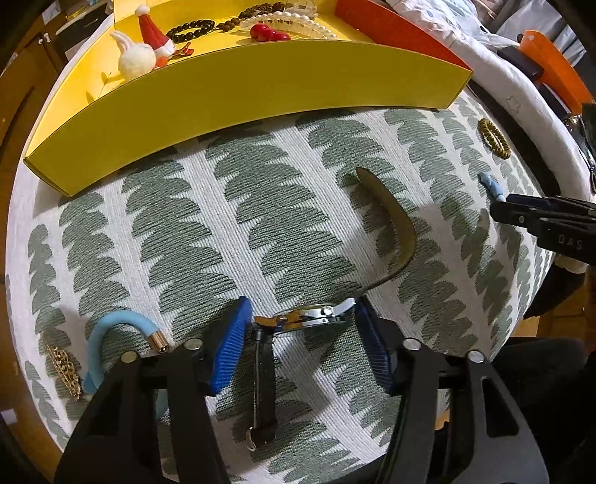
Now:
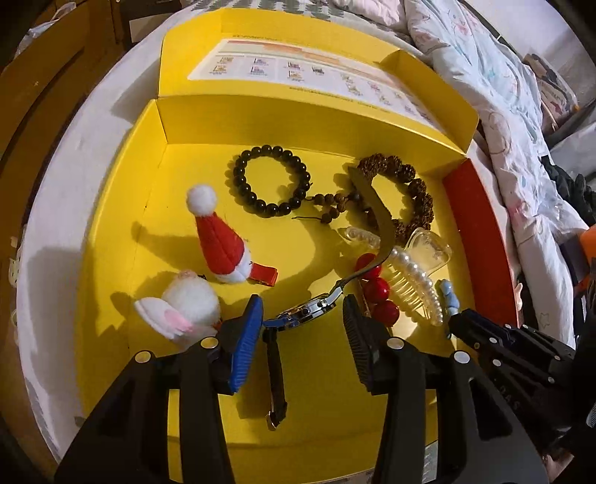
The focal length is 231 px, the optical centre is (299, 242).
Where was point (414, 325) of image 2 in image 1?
hidden
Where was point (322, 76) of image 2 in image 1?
out of view
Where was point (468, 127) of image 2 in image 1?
out of view
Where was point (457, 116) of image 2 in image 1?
out of view
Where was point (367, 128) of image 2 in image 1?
out of view
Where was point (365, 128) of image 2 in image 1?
out of view
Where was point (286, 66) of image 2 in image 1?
out of view
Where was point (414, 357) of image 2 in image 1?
on the gripper
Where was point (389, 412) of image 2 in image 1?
on the gripper
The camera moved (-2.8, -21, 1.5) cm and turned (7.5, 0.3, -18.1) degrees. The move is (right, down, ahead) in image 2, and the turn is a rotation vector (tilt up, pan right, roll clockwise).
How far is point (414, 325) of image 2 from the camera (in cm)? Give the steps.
Same point in image 1: hidden, so can't triangulate
Depth ≈ 16.7 cm
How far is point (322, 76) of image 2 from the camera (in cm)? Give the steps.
Same point in image 1: out of view, so can't triangulate
Depth ≈ 19.8 cm
